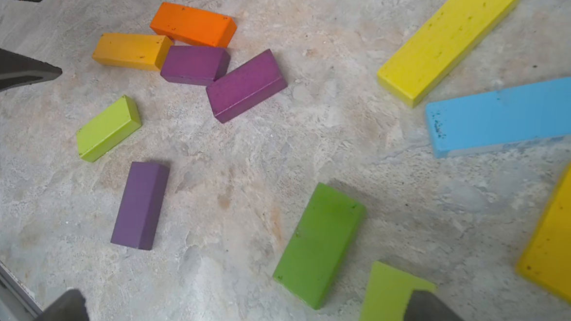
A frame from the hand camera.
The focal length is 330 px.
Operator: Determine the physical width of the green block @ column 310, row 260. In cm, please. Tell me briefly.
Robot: Somewhere near 3.0 cm.
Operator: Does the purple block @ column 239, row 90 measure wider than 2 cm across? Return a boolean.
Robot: true
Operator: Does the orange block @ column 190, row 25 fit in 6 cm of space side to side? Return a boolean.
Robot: true
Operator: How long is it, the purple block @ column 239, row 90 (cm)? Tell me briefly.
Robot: I'd say 6.0 cm.
